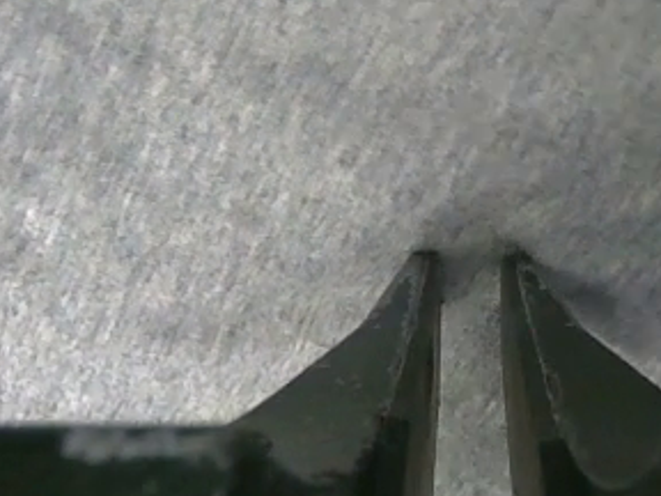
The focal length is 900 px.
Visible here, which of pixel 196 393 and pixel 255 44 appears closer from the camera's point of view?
pixel 255 44

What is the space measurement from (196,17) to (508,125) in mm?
48

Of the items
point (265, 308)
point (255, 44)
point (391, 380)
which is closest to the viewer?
point (391, 380)

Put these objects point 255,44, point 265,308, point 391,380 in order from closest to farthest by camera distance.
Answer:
1. point 391,380
2. point 255,44
3. point 265,308

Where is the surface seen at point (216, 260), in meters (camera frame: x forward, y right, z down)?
(0.149, -0.017, 0.002)

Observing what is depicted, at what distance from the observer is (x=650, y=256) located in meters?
0.139

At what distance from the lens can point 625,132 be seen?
12.9cm

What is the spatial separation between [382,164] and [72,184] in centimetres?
4.7

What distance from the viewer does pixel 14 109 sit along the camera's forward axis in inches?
5.49

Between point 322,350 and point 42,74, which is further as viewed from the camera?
point 42,74

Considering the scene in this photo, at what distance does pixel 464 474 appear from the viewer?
0.547 feet

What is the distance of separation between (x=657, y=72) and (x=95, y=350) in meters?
0.102

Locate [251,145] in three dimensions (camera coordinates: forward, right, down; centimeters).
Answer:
(13.9, -1.2, -1.6)

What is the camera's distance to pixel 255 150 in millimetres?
139

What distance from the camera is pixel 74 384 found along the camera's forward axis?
16.4 centimetres

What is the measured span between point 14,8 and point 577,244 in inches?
3.55

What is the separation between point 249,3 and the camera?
0.129 metres

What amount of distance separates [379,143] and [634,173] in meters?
0.039

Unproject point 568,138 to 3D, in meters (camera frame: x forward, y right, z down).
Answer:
(0.131, 0.036, -0.016)

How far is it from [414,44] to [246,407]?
0.063 metres

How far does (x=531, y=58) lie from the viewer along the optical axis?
12.7 centimetres

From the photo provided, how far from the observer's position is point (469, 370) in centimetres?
15.5

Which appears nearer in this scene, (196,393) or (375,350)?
(375,350)
